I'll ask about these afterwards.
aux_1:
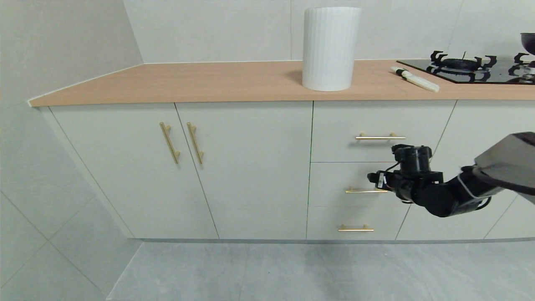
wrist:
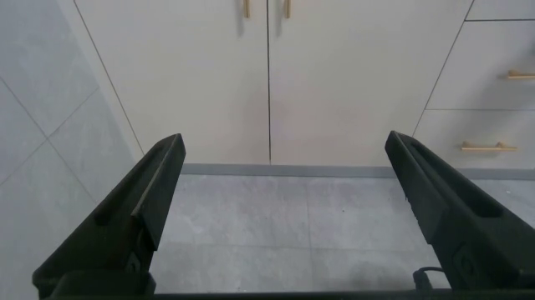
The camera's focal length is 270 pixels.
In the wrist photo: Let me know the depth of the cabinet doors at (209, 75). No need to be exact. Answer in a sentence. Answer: The depth is 27 inches.
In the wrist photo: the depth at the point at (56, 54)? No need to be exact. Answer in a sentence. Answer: The camera is 22 inches from the point at (56, 54).
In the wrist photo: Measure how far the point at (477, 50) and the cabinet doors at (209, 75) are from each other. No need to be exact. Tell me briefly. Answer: Close to 25 inches.
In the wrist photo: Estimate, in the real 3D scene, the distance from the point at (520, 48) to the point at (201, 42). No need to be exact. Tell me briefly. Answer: About 29 inches apart.
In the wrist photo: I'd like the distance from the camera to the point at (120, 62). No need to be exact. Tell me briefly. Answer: About 26 inches from the camera.
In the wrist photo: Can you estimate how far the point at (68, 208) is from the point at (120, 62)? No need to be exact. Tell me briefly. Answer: About 14 inches, straight-line.
